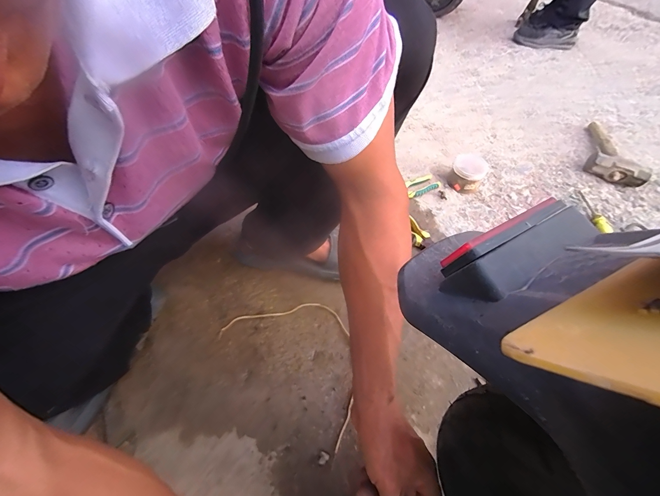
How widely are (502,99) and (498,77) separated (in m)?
0.233

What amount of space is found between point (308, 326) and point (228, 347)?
146mm

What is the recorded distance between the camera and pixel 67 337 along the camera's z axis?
1.170ft

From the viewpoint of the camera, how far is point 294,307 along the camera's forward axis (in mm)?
561

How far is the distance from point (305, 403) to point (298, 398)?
13 mm

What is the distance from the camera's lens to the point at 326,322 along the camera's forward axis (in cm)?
55.2

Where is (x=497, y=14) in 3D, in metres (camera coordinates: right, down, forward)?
(1.048, -1.463, 1.840)

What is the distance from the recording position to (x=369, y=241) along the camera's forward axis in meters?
0.323

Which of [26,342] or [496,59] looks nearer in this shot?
[26,342]

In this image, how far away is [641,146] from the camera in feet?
3.369

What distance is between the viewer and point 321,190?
50.4 cm

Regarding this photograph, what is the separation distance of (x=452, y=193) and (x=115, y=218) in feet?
2.529

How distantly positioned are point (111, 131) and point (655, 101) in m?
1.867

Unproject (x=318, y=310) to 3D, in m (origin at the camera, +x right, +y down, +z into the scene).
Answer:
(-0.022, 0.119, 0.565)

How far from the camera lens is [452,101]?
1110 millimetres

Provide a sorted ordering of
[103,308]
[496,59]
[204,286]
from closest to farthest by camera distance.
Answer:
[103,308] < [204,286] < [496,59]

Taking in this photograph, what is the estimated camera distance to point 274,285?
23.55 inches

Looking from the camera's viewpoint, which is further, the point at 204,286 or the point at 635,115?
the point at 635,115

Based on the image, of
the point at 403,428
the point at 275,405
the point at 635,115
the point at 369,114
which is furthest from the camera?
the point at 635,115

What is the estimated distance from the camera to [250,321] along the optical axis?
0.549 m

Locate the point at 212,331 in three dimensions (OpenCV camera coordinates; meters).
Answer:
(-0.216, 0.154, 0.540)

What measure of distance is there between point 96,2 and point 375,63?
176mm

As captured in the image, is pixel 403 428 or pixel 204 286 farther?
pixel 204 286
